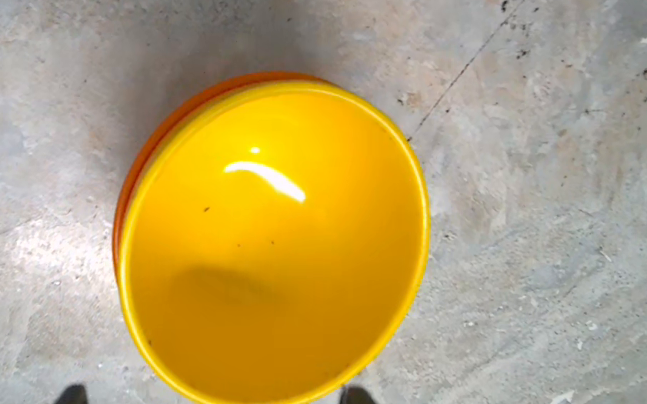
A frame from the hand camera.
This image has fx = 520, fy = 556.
> Range to the surface at (448, 188), in cm?
Its depth is about 29.0 centimetres.
> Depth estimate for the yellow bowl seen at (273, 248), please. (Unit: cm)
The depth is 22.7 centimetres.
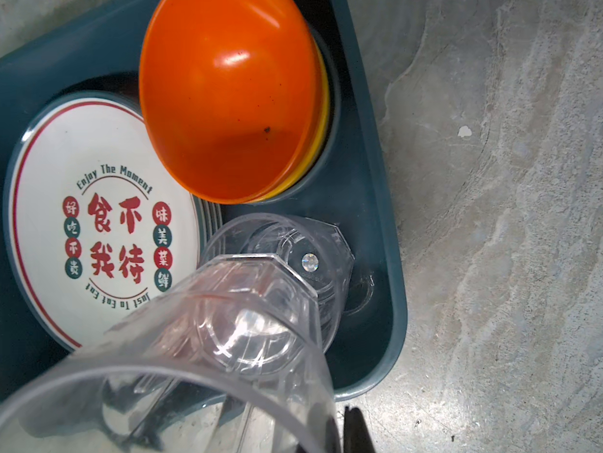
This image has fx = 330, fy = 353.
> Range to the surface at (6, 289), in cm?
Its depth is about 31.3 centimetres.
> Depth estimate for the surface at (393, 9), please. (Unit: cm)
The depth is 22.6 centimetres.
